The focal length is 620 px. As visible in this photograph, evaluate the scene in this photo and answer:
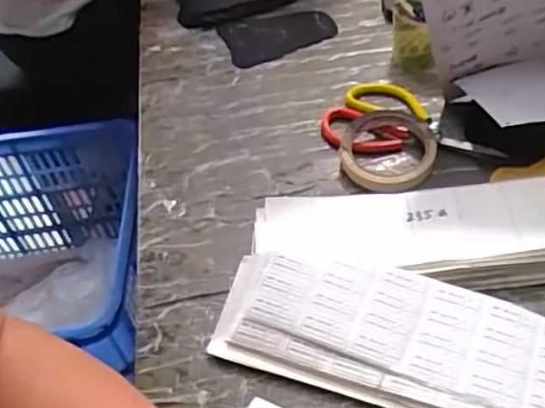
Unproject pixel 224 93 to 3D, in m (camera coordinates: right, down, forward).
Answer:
(-0.055, -0.129, 0.731)

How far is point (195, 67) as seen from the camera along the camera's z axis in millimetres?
772

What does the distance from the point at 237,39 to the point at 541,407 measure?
1.898ft

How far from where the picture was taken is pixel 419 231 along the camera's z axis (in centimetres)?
52.0

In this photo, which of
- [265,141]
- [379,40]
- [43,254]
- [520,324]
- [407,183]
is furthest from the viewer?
[43,254]

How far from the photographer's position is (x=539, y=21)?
0.577 m

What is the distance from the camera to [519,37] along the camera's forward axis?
0.594m

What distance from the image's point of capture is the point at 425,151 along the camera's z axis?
1.987 feet

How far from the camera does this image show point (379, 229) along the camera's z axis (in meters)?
0.520

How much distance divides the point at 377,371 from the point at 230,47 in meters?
0.501

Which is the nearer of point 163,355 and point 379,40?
point 163,355

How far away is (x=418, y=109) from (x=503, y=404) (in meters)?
0.348

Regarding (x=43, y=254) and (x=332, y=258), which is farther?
(x=43, y=254)

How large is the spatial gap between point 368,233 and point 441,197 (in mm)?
78

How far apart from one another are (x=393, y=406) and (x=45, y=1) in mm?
849

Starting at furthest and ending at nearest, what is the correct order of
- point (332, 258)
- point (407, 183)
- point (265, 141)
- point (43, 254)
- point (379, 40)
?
point (43, 254) > point (379, 40) > point (265, 141) > point (407, 183) > point (332, 258)

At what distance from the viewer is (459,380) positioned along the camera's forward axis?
42.4cm

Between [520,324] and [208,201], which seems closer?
[520,324]

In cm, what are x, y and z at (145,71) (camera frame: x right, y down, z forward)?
(-15.3, -16.2, 77.6)

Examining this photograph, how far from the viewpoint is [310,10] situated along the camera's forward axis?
0.845 meters

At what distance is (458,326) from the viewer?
0.453 m

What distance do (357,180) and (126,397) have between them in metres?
0.323

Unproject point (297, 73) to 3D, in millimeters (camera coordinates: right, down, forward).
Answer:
(31, -156, 744)
